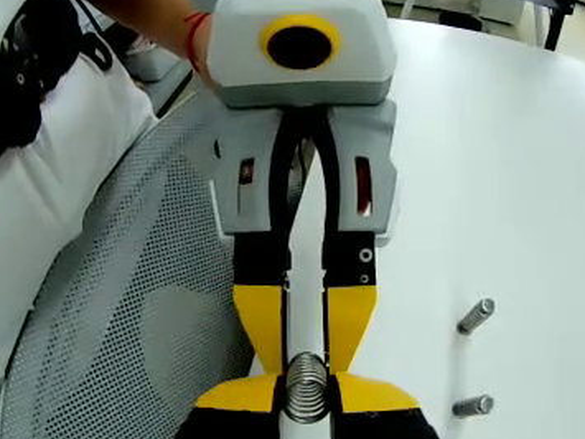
distance camera the spot at (430,114)
Use a full sentence. -> From the viewpoint of this photo, the spot at (430,114) is 450 mm away.
What's the camera depth reading for the spot at (246,45)? Use a full sentence. -> In camera coordinates, the spot at (246,45) has a depth of 114 mm.
How far apart are the spot at (246,45) and the spot at (579,37) in real space, point to point? Use a full sentence. -> The vector from the spot at (246,45) to the spot at (579,37) has a length of 3857 mm.
I need the actual distance from the spot at (452,71) to the spot at (177,184), not the on-screen one. Use a full sentence. -> The 3D distance between the spot at (452,71) and the spot at (177,184) comes to 487 mm.
Depth-wise, the spot at (579,37) or the spot at (177,184): which comes first? Use a full sentence. -> The spot at (579,37) and the spot at (177,184) differ in depth, and the closer of them is the spot at (177,184).
